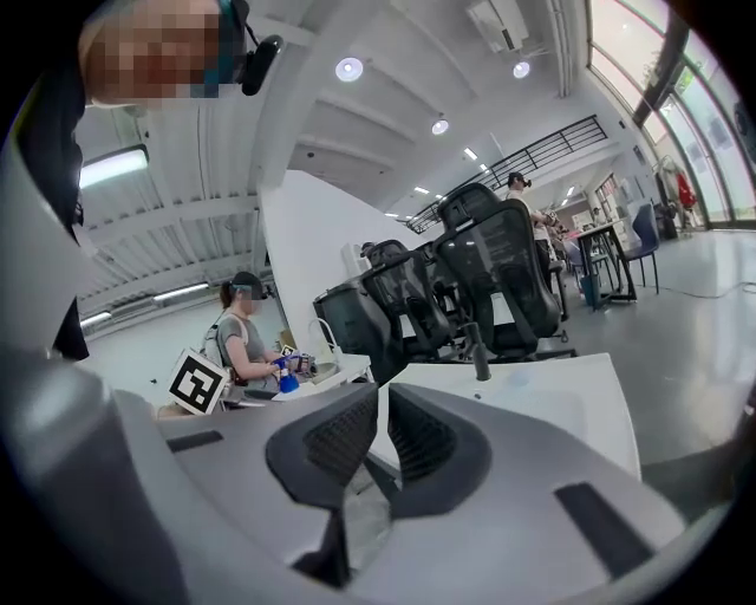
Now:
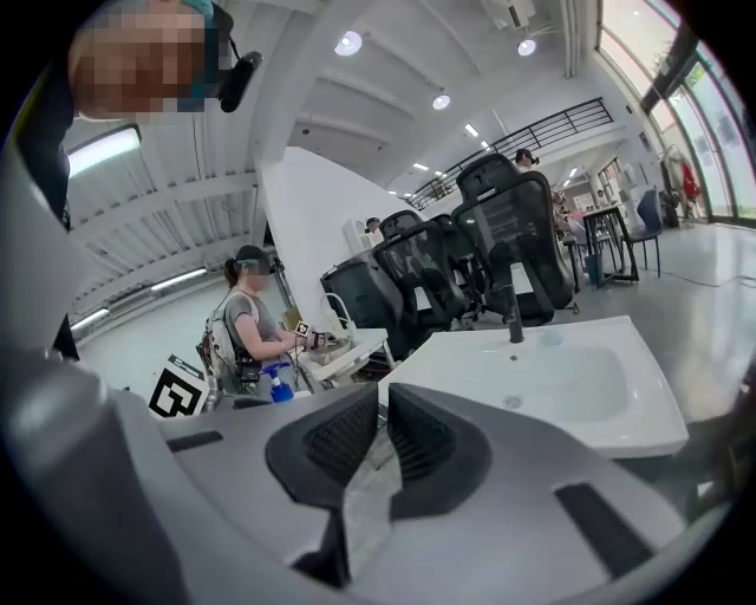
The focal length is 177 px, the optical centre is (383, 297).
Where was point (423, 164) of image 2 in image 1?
[424, 188]
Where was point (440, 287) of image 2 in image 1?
[425, 315]
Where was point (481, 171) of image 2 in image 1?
[459, 202]
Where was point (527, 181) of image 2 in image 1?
[505, 210]
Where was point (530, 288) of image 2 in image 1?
[512, 319]
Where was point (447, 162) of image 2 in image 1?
[446, 185]
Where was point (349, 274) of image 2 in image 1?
[339, 299]
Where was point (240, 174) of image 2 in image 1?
[243, 196]
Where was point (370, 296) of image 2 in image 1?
[358, 321]
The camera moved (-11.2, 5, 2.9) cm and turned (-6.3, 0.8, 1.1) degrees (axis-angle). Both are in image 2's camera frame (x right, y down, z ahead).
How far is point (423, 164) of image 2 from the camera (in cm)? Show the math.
Same point in image 1: (424, 188)
Lens distortion: too large to triangulate
Depth ≈ 525.2 cm
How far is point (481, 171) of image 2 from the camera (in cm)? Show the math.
Same point in image 1: (459, 202)
Lens distortion: too large to triangulate
Depth ≈ 64.1 cm
